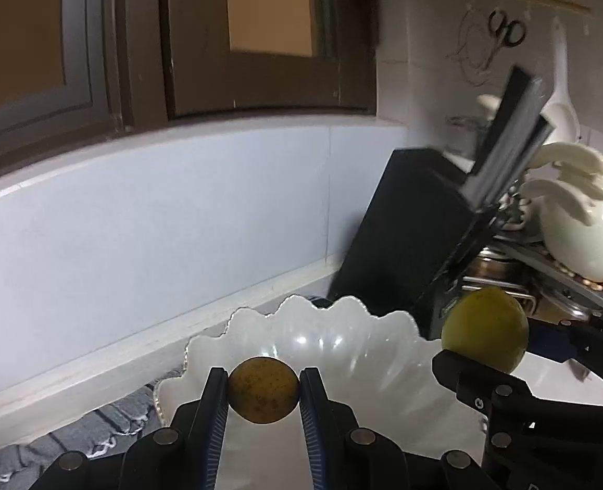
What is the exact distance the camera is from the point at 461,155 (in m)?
0.417

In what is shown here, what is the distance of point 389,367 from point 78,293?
0.325 meters

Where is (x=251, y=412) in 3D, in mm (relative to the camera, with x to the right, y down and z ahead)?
(-17, 59, 101)

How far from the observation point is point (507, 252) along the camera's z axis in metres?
0.378

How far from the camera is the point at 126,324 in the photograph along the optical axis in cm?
29.2

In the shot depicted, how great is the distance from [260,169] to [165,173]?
106 millimetres

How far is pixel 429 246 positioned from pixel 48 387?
421 mm

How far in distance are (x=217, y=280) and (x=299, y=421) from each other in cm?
17.9

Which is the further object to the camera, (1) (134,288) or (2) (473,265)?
(2) (473,265)

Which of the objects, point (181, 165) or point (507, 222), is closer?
point (181, 165)

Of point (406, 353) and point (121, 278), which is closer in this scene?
point (121, 278)

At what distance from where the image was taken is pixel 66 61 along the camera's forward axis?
26.9cm

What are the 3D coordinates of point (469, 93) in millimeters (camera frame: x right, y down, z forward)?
(289, -266, 450)

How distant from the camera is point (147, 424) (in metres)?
0.255

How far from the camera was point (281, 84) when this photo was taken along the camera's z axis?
396 mm

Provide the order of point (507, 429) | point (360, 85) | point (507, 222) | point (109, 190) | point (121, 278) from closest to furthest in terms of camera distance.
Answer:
1. point (507, 429)
2. point (109, 190)
3. point (121, 278)
4. point (507, 222)
5. point (360, 85)

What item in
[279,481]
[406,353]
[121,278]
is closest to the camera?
[279,481]

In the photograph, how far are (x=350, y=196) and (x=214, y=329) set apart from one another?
0.860ft

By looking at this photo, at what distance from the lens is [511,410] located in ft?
0.277

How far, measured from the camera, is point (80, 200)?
22.6 cm

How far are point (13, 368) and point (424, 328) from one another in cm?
44.7

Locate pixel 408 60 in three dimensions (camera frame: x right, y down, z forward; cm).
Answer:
(18.4, -31.2, 45.1)

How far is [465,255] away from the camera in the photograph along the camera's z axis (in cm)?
29.2
